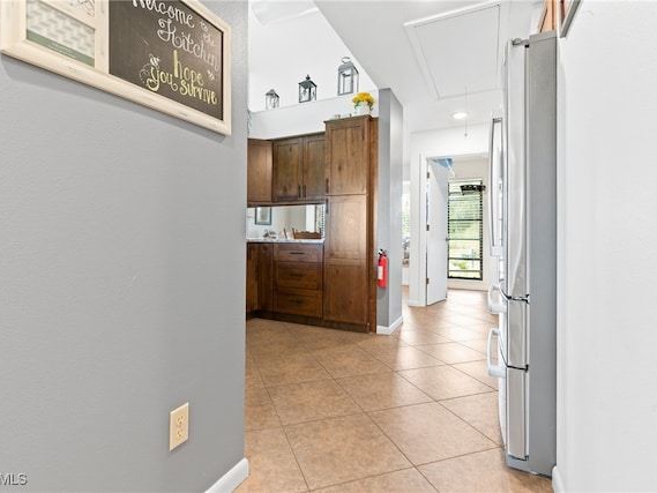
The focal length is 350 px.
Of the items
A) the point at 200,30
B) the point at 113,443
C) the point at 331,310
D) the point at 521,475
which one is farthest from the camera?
the point at 331,310

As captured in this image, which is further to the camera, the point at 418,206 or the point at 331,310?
the point at 418,206

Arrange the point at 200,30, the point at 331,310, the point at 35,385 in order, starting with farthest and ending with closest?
the point at 331,310, the point at 200,30, the point at 35,385

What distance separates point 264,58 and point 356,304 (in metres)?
2.87

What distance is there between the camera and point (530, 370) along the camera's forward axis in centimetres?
147

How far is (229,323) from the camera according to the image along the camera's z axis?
1326mm

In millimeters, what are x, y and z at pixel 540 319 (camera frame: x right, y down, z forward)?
(856, 293, 1456)

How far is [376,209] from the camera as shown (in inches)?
144

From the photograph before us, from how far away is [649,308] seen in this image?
2.09ft

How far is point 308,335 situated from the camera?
3.52 metres

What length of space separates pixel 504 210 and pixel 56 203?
158cm

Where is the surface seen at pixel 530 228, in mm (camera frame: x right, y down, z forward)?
(811, -75, 1450)

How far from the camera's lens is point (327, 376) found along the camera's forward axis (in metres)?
2.45

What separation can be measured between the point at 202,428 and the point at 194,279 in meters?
0.52

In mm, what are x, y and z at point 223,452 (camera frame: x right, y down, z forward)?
(-391, 762, 1296)

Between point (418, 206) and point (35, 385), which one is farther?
point (418, 206)

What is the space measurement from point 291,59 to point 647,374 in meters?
4.14

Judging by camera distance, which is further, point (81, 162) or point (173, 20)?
point (173, 20)

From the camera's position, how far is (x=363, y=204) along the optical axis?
3610mm

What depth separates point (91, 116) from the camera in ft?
2.77

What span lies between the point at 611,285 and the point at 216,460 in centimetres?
133

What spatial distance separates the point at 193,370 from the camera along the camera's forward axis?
117 centimetres

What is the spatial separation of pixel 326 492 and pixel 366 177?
2.82 m
